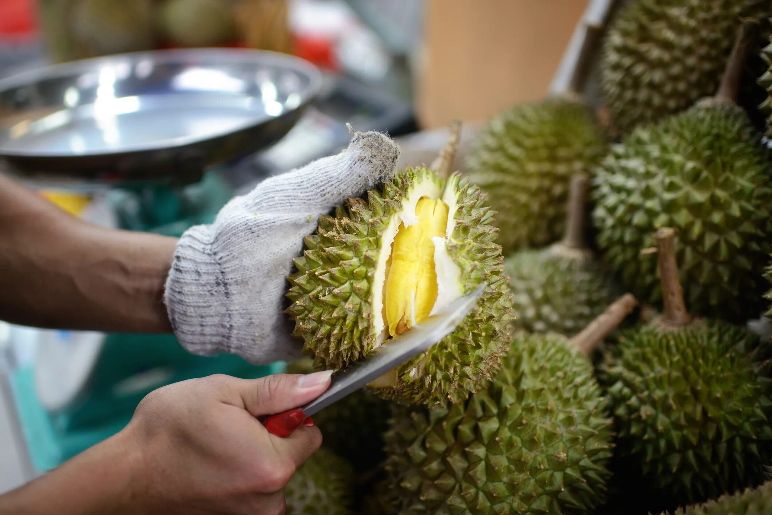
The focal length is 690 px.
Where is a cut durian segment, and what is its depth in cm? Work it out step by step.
Pixel: (414, 266)
Edge pixels: (396, 334), (430, 198)
Span in the image = √((430 - 396)² + (334 - 198)²) = 140 px
True span ≈ 9.6 cm
Distance = focal length · true span / span in the image = 690 · 9.6 / 140 = 47.3 cm
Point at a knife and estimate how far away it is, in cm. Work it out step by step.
Pixel: (380, 361)
Edge pixels: (271, 432), (484, 290)
Span in the image = √((484 - 271)² + (432 - 290)²) = 256 px
True span ≈ 15.9 cm
Distance = focal length · true span / span in the image = 690 · 15.9 / 256 = 42.9 cm
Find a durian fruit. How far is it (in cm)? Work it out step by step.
Pixel: (407, 281)
Edge pixels: (393, 397), (455, 124)
Span in the image = √((455 - 393)² + (397 - 124)²) = 280 px
True span ≈ 19.2 cm
Distance = focal length · true span / span in the image = 690 · 19.2 / 280 = 47.3 cm
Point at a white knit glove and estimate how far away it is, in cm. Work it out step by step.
Pixel: (263, 255)
Edge pixels: (182, 345), (370, 132)
Span in the image = √((370 - 182)² + (345 - 132)²) = 284 px
True span ≈ 21.3 cm
Distance = focal length · true span / span in the image = 690 · 21.3 / 284 = 51.8 cm
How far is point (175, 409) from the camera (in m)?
0.421
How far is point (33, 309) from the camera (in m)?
0.587
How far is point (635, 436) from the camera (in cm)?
56.3
